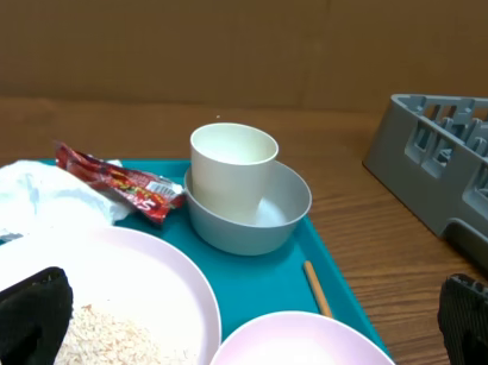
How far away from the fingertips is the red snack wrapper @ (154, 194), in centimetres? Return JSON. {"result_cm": 26.9}
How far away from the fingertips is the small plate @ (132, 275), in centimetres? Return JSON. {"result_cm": 22.1}
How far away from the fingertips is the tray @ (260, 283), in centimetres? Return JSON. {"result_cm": 23.7}
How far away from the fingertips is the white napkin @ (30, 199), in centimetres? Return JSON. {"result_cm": 30.3}
